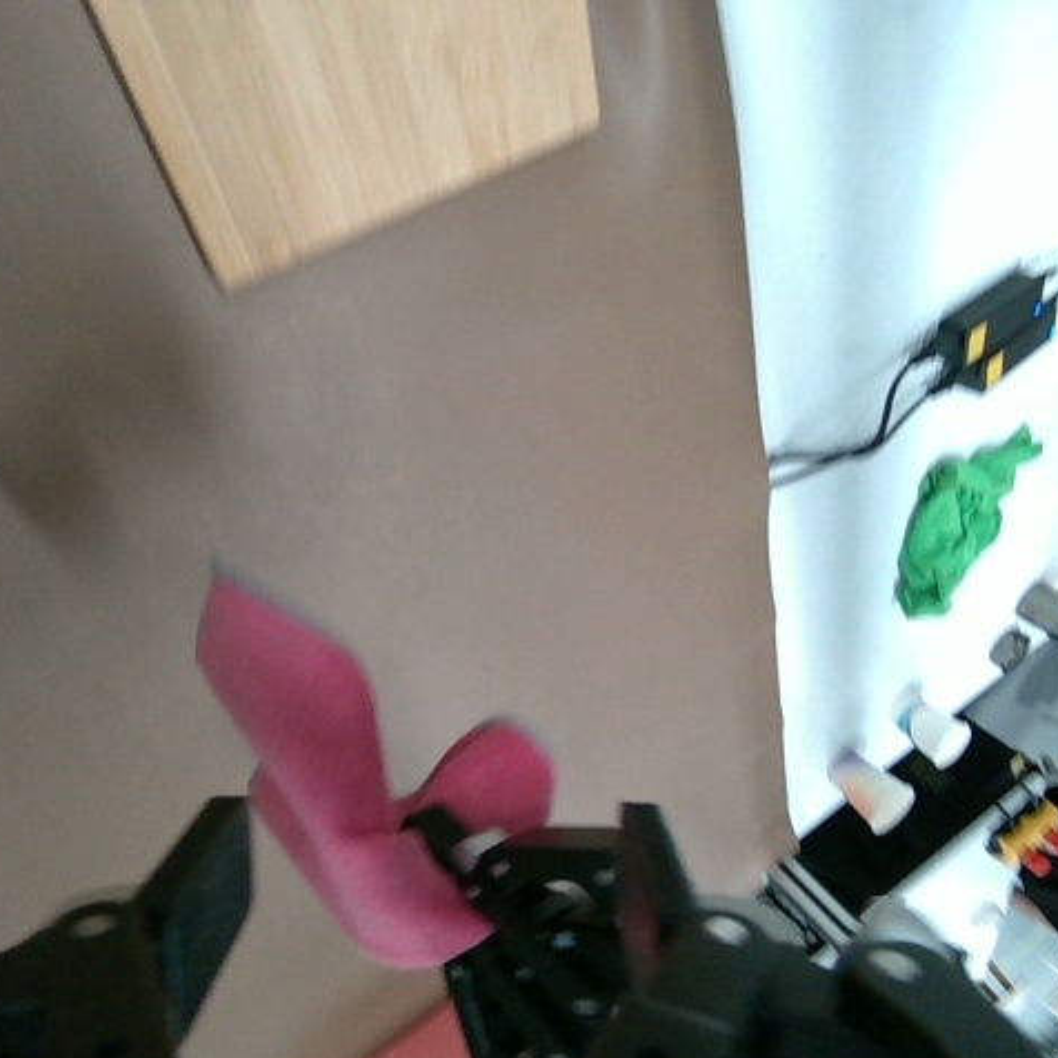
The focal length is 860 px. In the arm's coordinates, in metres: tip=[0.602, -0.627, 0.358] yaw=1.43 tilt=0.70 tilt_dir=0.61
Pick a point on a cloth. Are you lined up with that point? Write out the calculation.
Cloth: pixel (316, 770)
Spot straight below the gripper: (273, 609)
Gap right in the image ~ -0.004 m
Gap up in the image ~ -0.029 m
Image right, in the arm's axes = (cos(yaw), sin(yaw)) = (cos(1.43), sin(1.43)) = (0.140, 0.990)
Image up, in the arm's axes = (-sin(yaw), cos(yaw)) = (-0.990, 0.140)
Move = gap right * image right + gap up * image up = -0.004 * (0.140, 0.990) + (-0.029) * (-0.990, 0.140) = (0.028, -0.008) m
Target = tip + move = (0.602, -0.627) + (0.028, -0.008) = (0.630, -0.635) m
Distance to move = sqrt(0.028**2 + (-0.008)**2) = 0.029 m
Lined up (within 0.02 m)? 0.029 >= 0.02, so no
